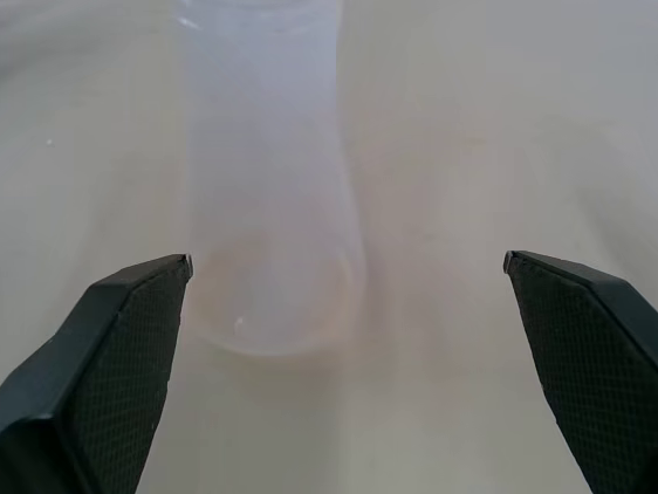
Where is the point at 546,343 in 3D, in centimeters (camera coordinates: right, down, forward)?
(4.0, 1.8, 8.5)

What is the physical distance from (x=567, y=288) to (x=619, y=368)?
0.02 m

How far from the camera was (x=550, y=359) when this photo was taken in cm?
8.4

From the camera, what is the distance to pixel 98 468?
0.201 ft

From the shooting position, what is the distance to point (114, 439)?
2.57 inches

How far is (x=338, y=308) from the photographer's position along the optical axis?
0.18 metres

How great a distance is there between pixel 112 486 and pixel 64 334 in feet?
0.07

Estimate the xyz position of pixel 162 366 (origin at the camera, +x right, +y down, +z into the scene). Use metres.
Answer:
(-0.030, 0.022, 0.083)

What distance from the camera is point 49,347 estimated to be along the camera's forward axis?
0.203ft

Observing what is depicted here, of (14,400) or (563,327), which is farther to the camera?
(563,327)

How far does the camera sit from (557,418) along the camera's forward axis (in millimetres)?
81

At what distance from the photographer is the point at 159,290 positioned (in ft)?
0.27

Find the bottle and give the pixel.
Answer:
(268, 159)

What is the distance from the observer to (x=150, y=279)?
79mm

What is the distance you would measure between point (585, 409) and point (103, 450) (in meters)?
0.07
